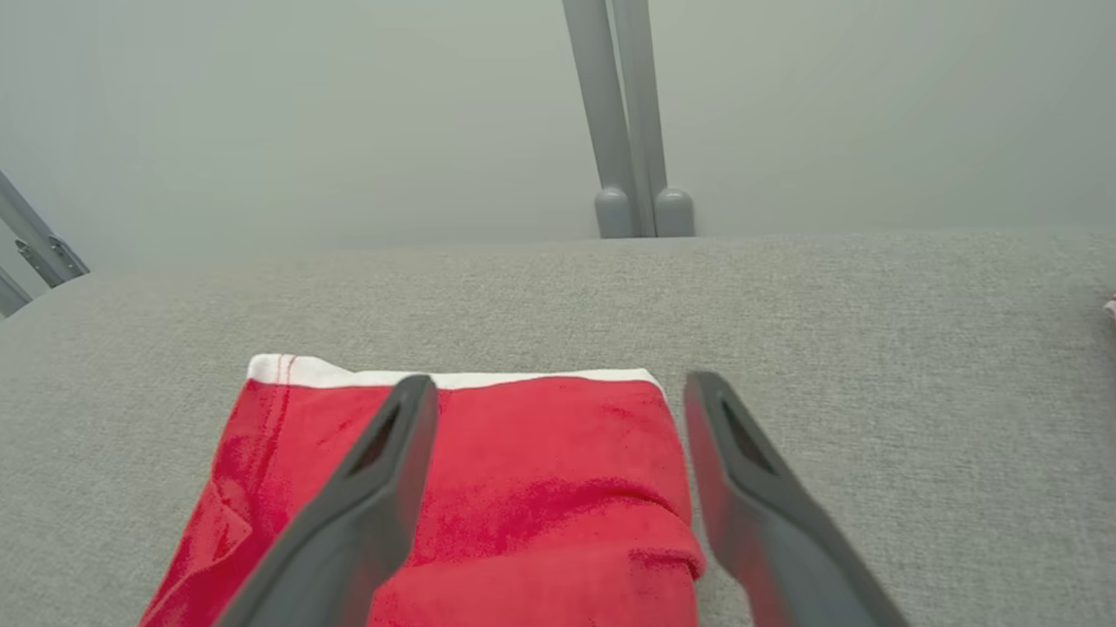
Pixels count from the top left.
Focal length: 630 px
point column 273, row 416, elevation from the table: 7 centimeters
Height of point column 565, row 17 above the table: 6 centimeters
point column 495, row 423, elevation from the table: 6 centimeters
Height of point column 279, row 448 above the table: 6 centimeters
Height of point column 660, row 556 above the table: 4 centimeters
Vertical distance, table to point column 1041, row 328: 0 centimeters
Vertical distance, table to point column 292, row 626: 16 centimeters
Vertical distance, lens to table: 22 centimeters
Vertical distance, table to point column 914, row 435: 0 centimeters
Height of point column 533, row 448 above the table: 5 centimeters
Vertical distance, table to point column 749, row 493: 15 centimeters
